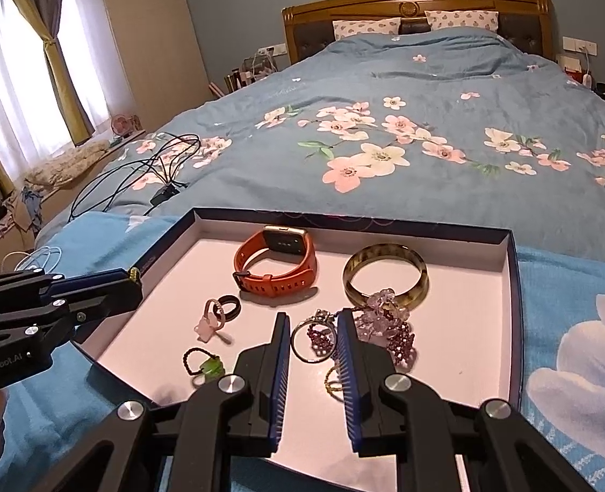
<question>If I'm looking through this camera, how far away is pixel <203, 249>? No need to be exact.</question>
<answer>Approximately 0.32 meters.</answer>
<question>Report the depth value at the orange watch at <278, 264>. No need to be exact.</question>
<answer>Maybe 0.28 meters.</answer>
<question>Estimate, in the real 3D scene, the distance from the orange watch at <278, 264> to the shallow box tray at <514, 299>. No need to be exact.</question>
<answer>About 0.19 meters.</answer>
<question>Range to the shallow box tray at <514, 299>? No need to be exact.</question>
<answer>Depth: 0.17 meters.</answer>
<question>What's the depth of pixel <229, 77> in this frame? No need to be exact.</question>
<answer>The depth is 2.26 meters.</answer>
<question>is pixel <222, 83> more distant from the lens than pixel <92, 13></question>
<answer>Yes.</answer>
<question>Could you check which is nearer to the camera, pixel <267, 379> or pixel <217, 162>?</question>
<answer>It's pixel <267, 379>.</answer>
<question>Pixel <379, 149> — depth? No need to be exact.</question>
<answer>It's roughly 0.54 meters from the lens.</answer>
